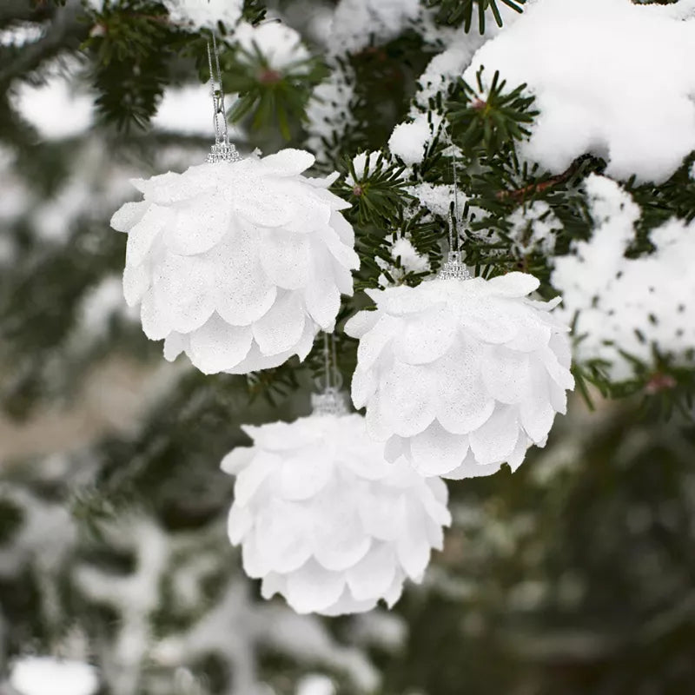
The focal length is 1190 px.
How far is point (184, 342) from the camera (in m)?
0.421
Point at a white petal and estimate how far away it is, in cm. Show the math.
Location: (241, 280)
Opposite edges: (236, 234), (247, 325)
Size in pixels = √((247 − 236)² + (325 − 234)²) = 92 px
Actual size ≈ 3.1 cm
Depth = focal length × actual size / size in pixels = 1190 × 3.1 / 92 = 40.1 cm
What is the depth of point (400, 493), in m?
0.495
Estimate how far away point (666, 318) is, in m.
0.511
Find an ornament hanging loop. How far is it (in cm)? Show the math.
Location: (455, 226)
Opposite edges: (448, 129), (455, 278)
Size in pixels = √((455 − 448)² + (278 − 129)²) = 149 px
Actual size ≈ 5.3 cm
Depth = focal length × actual size / size in pixels = 1190 × 5.3 / 149 = 42.3 cm
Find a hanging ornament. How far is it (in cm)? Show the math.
Location: (460, 368)
Opposite edges: (433, 473), (454, 160)
Size in pixels = √((454 − 433)² + (473 − 160)²) = 314 px
Actual size ≈ 10.6 cm
Depth = focal length × actual size / size in pixels = 1190 × 10.6 / 314 = 40.2 cm
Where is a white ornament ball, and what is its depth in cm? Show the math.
Location: (238, 261)
Opposite edges: (123, 278), (353, 241)
Size in pixels = √((353 − 123)² + (278 − 241)²) = 233 px
Actual size ≈ 7.9 cm
Depth = focal length × actual size / size in pixels = 1190 × 7.9 / 233 = 40.3 cm
